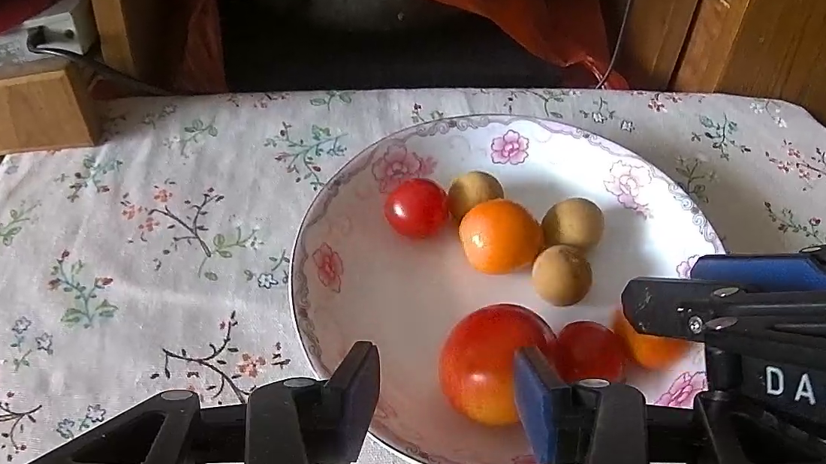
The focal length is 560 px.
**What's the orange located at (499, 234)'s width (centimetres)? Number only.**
3.3

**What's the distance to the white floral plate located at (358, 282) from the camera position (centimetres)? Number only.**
23.5

